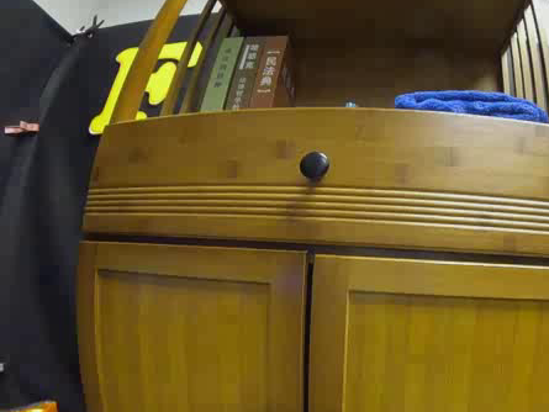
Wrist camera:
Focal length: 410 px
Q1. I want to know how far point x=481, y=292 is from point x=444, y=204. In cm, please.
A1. About 9.7 centimetres, straight-line.

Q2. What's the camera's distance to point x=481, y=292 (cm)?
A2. Close to 29.3 centimetres.

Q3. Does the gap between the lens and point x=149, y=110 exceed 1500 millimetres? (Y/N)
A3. N

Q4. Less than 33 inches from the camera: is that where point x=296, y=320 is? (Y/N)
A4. Y

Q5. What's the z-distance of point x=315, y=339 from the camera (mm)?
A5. Somewhere near 327 millimetres.

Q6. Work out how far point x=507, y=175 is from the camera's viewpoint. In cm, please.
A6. 32.1 centimetres, roughly.

